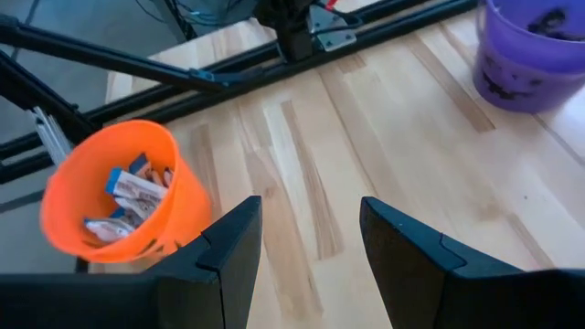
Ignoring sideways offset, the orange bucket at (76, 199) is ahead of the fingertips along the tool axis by 192 millimetres.
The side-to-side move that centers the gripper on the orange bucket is 245 millimetres left.
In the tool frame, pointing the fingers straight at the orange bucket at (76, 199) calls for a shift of 245 millimetres left and 95 millimetres down.
